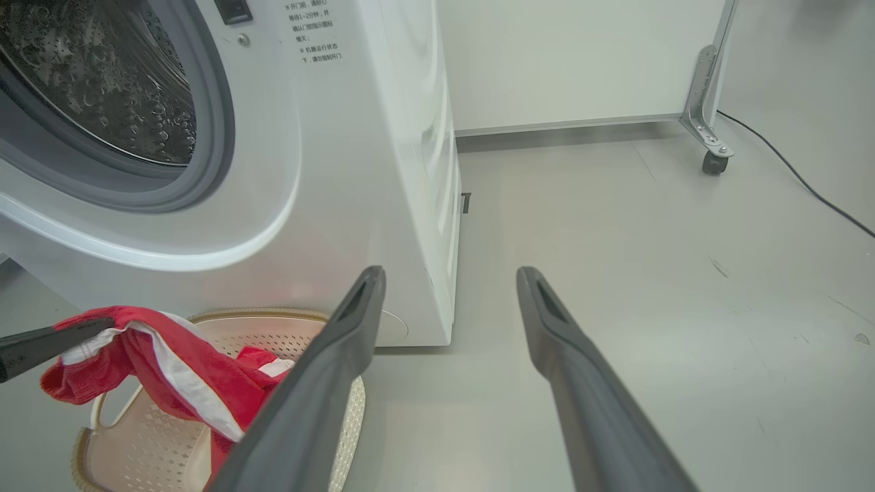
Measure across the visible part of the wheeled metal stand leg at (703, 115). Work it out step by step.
True size: about 23.9 cm
Endpoints: (696, 66), (712, 174)
Apparent size = sqrt((712 - 696)^2 + (174 - 66)^2) = 109 px
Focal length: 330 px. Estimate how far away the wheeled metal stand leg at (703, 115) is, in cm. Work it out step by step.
Distance from the camera = focal length * true size / apparent size = 330 * 23.9 / 109 = 72.4 cm
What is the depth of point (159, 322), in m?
0.278
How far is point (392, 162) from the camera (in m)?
0.279
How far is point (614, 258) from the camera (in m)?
0.590
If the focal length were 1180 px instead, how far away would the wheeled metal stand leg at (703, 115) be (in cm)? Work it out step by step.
Distance from the camera = focal length * true size / apparent size = 1180 * 23.9 / 109 = 258.7 cm
